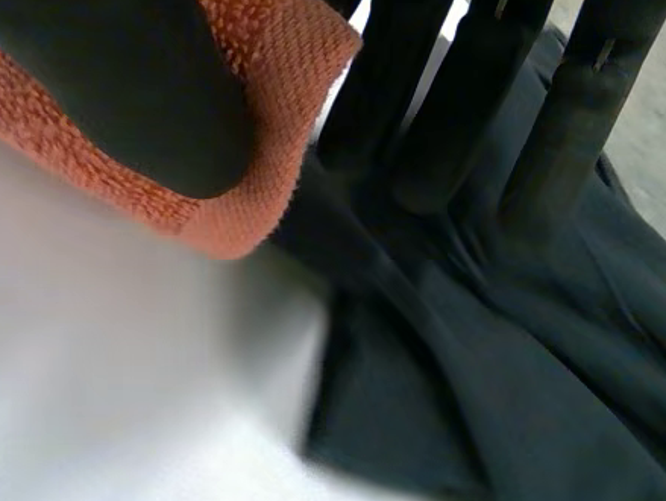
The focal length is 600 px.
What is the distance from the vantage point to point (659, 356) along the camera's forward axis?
187mm

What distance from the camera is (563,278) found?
18.6cm

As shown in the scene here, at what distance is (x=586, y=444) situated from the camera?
171 mm

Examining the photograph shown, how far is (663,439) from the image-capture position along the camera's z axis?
0.593ft

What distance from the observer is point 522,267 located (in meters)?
0.186

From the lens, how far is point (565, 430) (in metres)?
0.171

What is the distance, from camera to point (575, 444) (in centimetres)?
17.1
